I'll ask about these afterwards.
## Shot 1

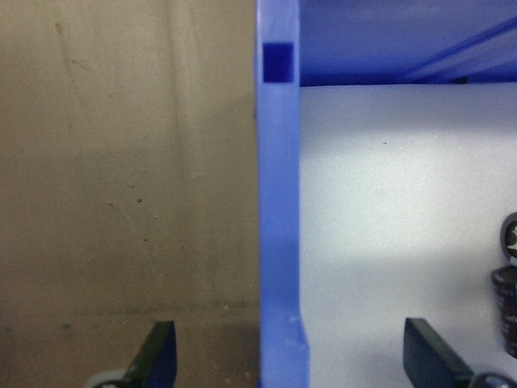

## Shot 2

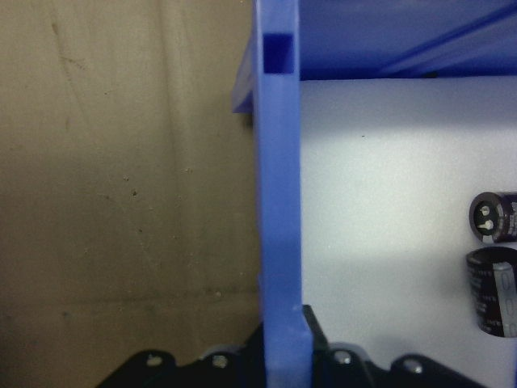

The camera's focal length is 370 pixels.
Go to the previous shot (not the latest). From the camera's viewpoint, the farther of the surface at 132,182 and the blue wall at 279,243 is the surface at 132,182.
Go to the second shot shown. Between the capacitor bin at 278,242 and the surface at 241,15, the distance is 18.6 centimetres.
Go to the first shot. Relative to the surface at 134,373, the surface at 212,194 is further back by 12.7 centimetres.
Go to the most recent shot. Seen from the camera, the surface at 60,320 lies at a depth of 26.0 centimetres.
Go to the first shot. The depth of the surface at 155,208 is 23.8 centimetres.
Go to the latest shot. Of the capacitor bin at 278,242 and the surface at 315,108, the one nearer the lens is the capacitor bin at 278,242.
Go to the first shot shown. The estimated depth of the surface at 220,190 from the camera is 23.7 centimetres.
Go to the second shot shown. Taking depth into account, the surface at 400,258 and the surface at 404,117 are 8.9 centimetres apart.
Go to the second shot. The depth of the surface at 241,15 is 23.7 centimetres.
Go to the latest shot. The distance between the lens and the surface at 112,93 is 24.0 centimetres.
